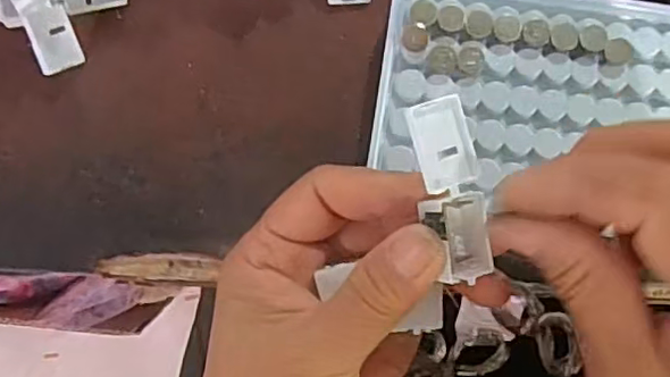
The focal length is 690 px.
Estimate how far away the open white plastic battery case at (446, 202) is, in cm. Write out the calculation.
Opposite edges: (428, 100), (469, 284)
Physical size ≈ 5.8 cm
Apparent size = sqrt((469 - 428)^2 + (284 - 100)^2) = 189 px
Distance = focal length * physical size / apparent size = 690 * 5.8 / 189 = 21.2 cm
